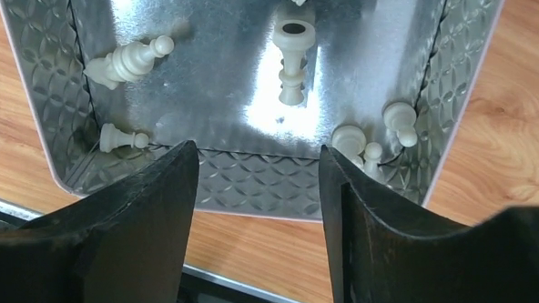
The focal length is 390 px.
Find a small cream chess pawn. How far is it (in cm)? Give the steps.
Pixel: (113, 138)
Edge pixels: (100, 137), (148, 137)
Apparent size = 148 − 100 = 48 px
Real size ≈ 2.5 cm
Distance from the camera = focal length × real size / apparent size = 390 × 2.5 / 48 = 20.3 cm
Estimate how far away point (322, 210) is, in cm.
13.0
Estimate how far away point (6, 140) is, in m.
0.236
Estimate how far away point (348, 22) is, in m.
0.179
